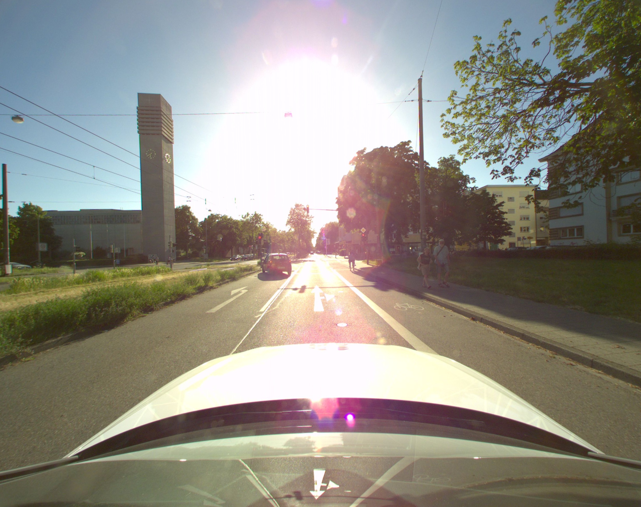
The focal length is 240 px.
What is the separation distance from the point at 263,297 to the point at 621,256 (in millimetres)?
24641

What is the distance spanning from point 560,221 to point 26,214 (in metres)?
111

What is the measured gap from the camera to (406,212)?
959 inches

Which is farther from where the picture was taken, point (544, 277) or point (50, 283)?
point (50, 283)

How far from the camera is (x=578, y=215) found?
110 feet

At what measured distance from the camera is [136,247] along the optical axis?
229 feet

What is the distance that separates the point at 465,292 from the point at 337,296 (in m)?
4.17

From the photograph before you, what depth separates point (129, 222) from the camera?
2742 inches

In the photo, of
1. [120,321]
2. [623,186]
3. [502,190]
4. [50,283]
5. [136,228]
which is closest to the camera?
[120,321]

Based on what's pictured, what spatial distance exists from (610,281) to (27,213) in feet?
315

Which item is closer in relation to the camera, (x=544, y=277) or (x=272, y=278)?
(x=544, y=277)

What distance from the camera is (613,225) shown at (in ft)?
98.7

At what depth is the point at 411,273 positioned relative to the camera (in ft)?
45.8

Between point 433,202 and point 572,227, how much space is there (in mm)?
24243

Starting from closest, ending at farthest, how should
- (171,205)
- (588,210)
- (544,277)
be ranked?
(544,277) → (588,210) → (171,205)

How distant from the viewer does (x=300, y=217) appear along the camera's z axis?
63463mm

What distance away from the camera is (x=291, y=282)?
40.0 ft

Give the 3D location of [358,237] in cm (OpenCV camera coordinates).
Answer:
(767, -339, 5496)

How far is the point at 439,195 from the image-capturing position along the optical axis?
24976 millimetres

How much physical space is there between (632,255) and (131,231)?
94.1 meters

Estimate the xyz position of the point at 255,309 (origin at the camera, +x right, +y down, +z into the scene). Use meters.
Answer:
(-1.93, 1.55, 6.62)

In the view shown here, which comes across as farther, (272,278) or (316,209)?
(316,209)

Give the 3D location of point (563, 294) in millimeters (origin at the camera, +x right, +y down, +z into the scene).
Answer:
(6328, 1116, 6355)
